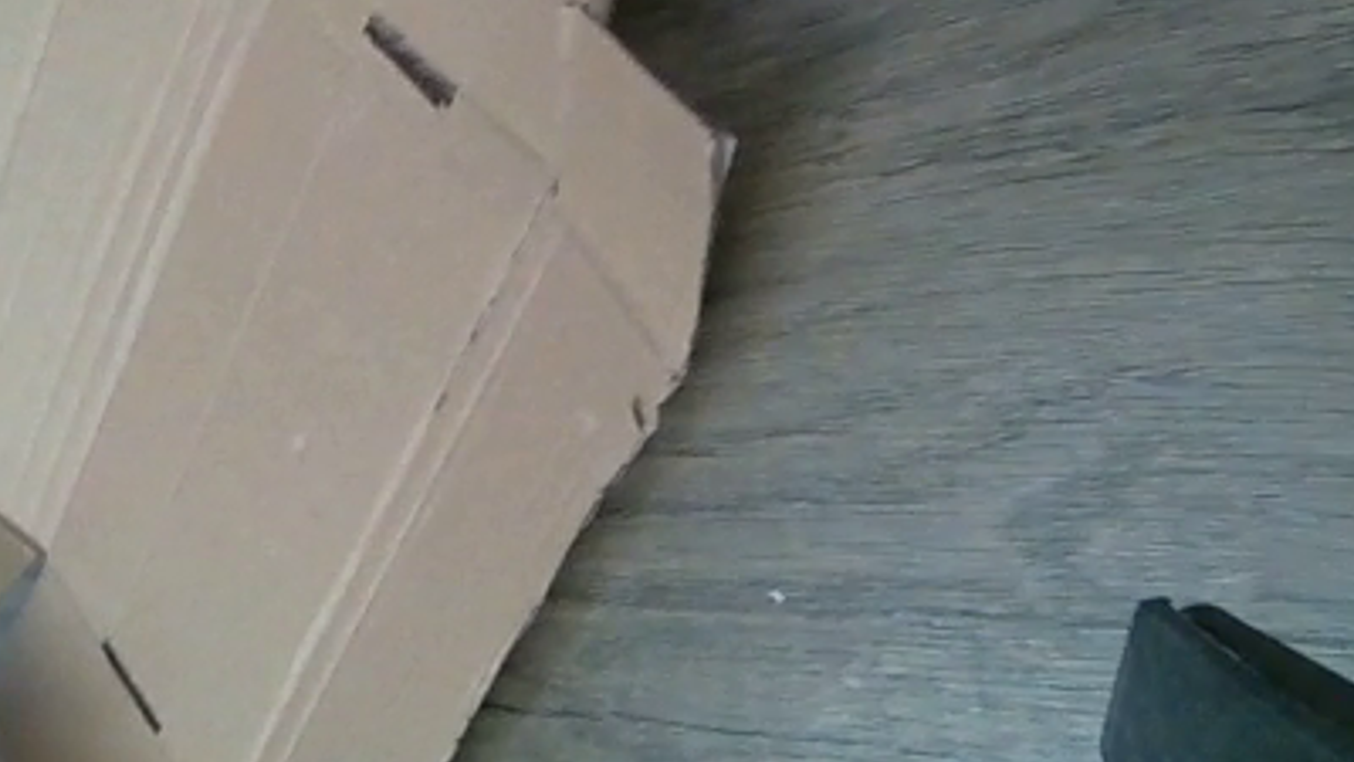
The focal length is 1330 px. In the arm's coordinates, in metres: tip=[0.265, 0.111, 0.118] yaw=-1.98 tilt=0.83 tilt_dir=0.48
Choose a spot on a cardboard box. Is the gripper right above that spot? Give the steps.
Cardboard box: pixel (231, 242)
Where the gripper would land: (1074, 493)
Error right in the image ≈ -0.185 m
Error up in the image ≈ 0.036 m
Image right, in the arm's axes = (cos(yaw), sin(yaw)) = (cos(-1.98), sin(-1.98)) = (-0.398, -0.917)
Image up, in the arm's axes = (-sin(yaw), cos(yaw)) = (0.917, -0.398)
Move = error right × image right + error up × image up = -0.185 × (-0.398, -0.917) + 0.036 × (0.917, -0.398) = (0.107, 0.155) m
Target = tip + move = (0.265, 0.111) + (0.107, 0.155) = (0.372, 0.266) m
Length of the move = √(0.107² + 0.155²) = 0.188 m
Lined up (within 0.02 m)? 0.188 ≥ 0.02, so no
